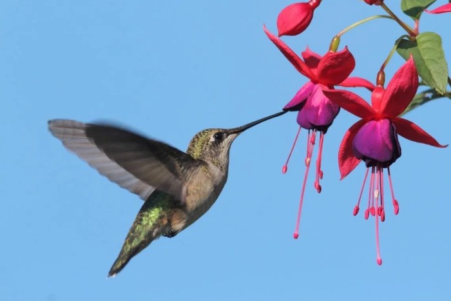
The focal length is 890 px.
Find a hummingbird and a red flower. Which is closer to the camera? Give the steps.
Hummingbird: pixel (154, 174), depth ~ 31.6 cm
Red flower: pixel (316, 98), depth ~ 28.7 cm
Compare the depths: 28.7 < 31.6
Closer: red flower
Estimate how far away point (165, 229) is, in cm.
34.1
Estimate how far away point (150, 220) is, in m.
0.341
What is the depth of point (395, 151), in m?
0.279
